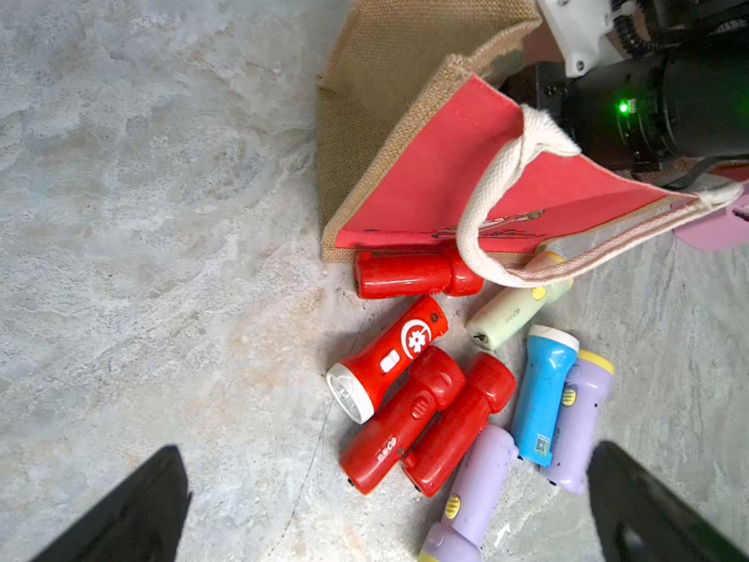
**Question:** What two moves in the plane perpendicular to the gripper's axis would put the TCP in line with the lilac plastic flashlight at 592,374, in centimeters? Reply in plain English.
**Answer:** It's 20.4 cm to the right and 22.2 cm down.

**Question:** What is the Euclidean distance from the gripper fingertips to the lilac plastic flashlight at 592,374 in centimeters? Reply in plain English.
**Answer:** 38.4 cm from the fingertips.

